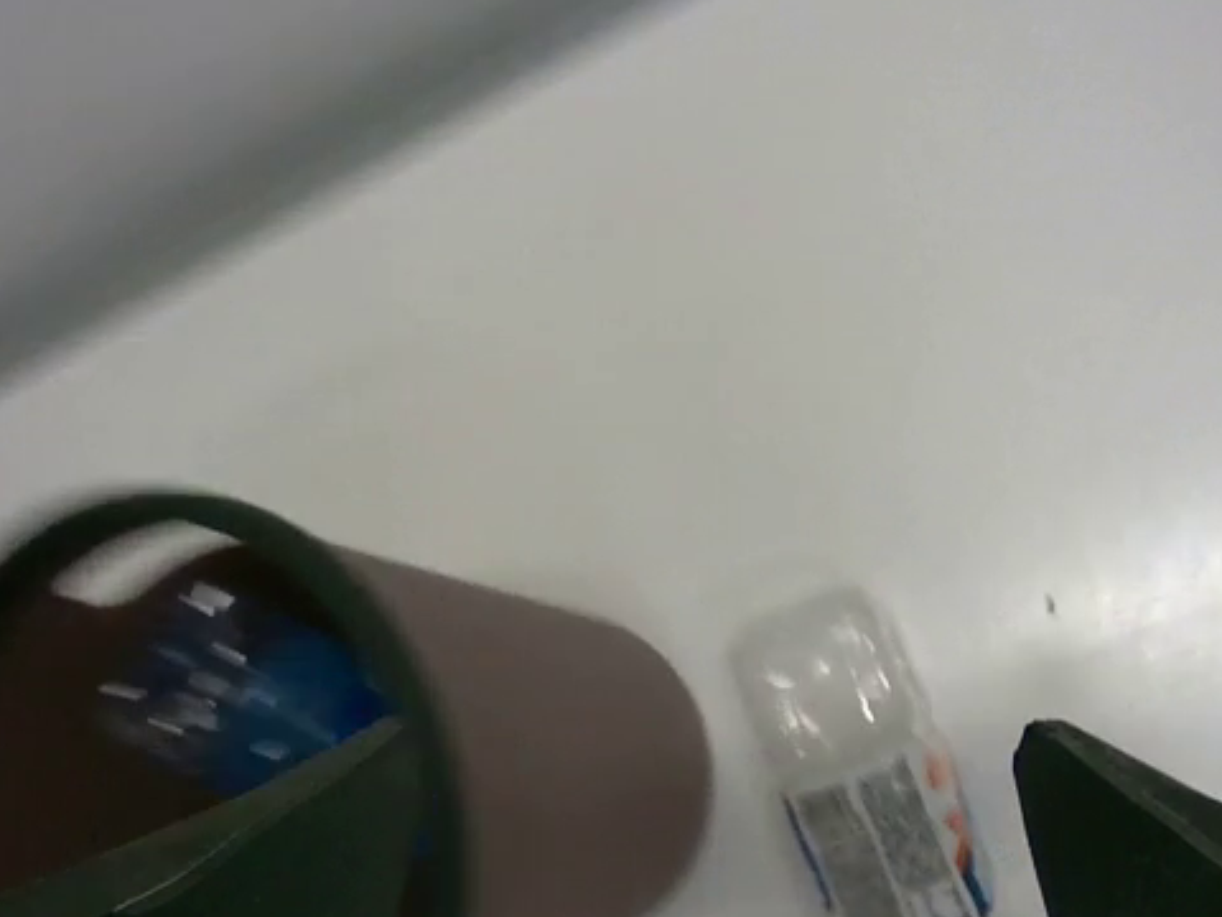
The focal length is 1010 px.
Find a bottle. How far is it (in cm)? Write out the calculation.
Location: (879, 816)
Edge pixels: (809, 871), (968, 808)
Apparent span = sqrt((968 - 809)**2 + (871 - 808)**2) = 171 px
Physical span ~ 6.6 cm
Distance from the camera = focal length * physical span / apparent span = 1010 * 6.6 / 171 = 39.0 cm
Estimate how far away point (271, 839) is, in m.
0.101
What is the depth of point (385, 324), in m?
0.537
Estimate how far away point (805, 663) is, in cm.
45.4
